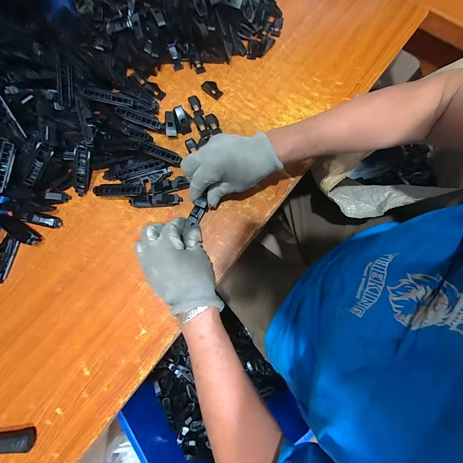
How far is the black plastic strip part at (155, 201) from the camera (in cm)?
34.3
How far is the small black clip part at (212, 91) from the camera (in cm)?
38.7
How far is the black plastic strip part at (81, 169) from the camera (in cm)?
33.9
